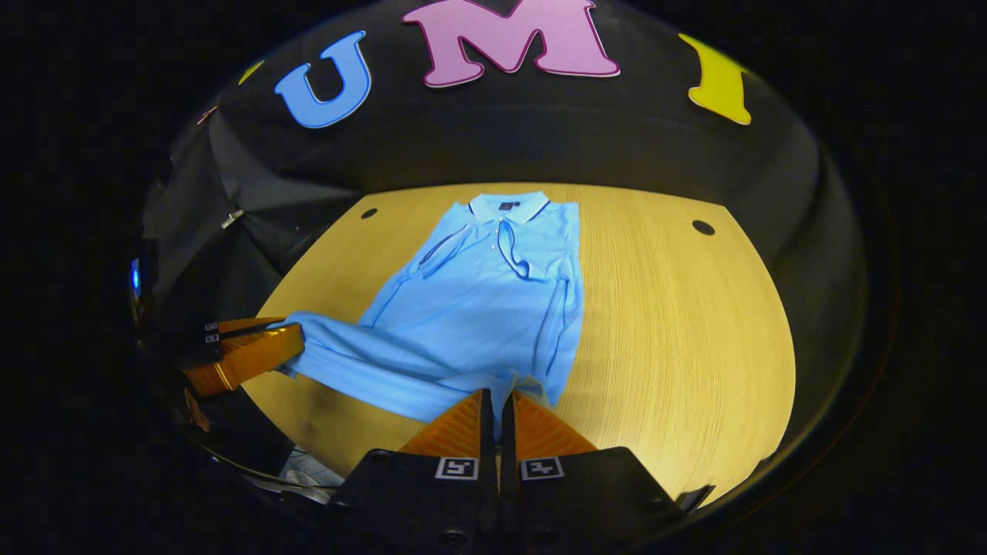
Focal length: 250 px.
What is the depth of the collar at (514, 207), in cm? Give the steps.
Physical size ≈ 16.0 cm
Edges: (471, 210), (544, 206)
Size in the image = √((544 − 471)² + (210 − 206)²) = 73 px
Distance from the camera = focal length × physical size / size in the image = 250 × 16.0 / 73 = 54.8 cm
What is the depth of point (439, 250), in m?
0.41
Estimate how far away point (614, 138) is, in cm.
38.8
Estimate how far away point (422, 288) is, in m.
0.38
